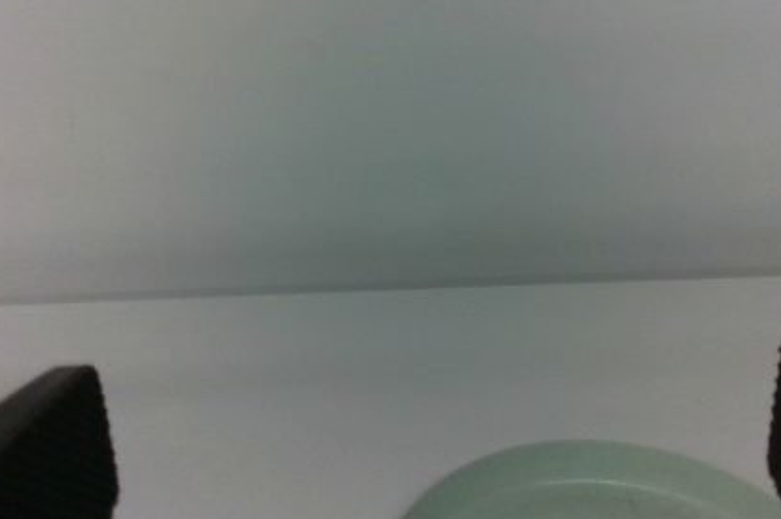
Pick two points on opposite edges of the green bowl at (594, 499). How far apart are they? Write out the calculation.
Physical size ≈ 15.8 cm
Opposite edges: (423, 492), (764, 492)
Apparent size = 764 - 423 = 341 px
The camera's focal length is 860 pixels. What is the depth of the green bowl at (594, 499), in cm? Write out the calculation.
Distance from the camera = focal length × physical size / apparent size = 860 × 15.8 / 341 = 39.8 cm
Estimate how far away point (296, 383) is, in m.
0.508
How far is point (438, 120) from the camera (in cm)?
64.1
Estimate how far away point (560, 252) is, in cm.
68.9
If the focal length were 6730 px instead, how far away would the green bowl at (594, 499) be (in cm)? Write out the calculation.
Distance from the camera = focal length × physical size / apparent size = 6730 × 15.8 / 341 = 311.8 cm
